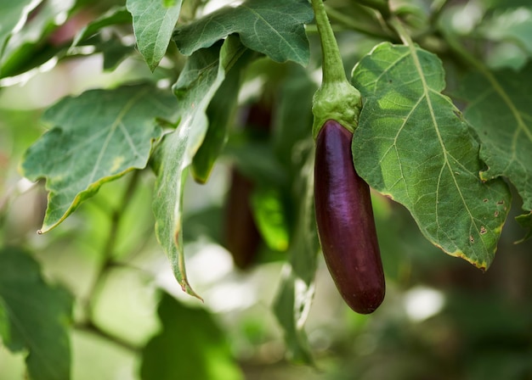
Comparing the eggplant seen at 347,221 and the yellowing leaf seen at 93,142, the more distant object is the yellowing leaf.
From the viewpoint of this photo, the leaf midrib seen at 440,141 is 0.60 meters away.
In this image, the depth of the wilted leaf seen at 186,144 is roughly 0.56 meters.
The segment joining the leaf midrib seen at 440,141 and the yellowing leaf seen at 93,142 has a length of 0.22 meters.
